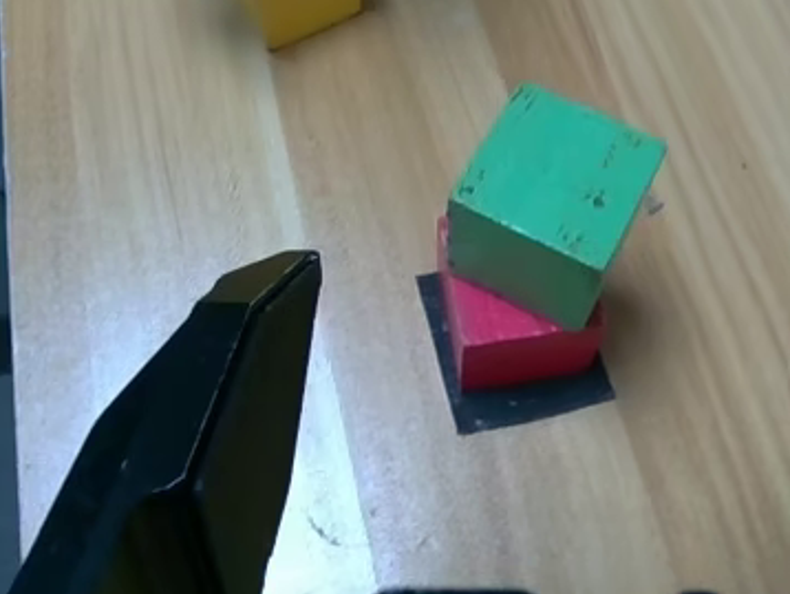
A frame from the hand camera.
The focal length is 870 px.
**What is the distance between the small matte green cube at (541, 208) and the red block at (502, 343), measured point to point?**
4.5 cm

**What's the small matte green cube's width?**
4.1 cm

**At what distance from the camera does the red block appear?**
23.4 cm

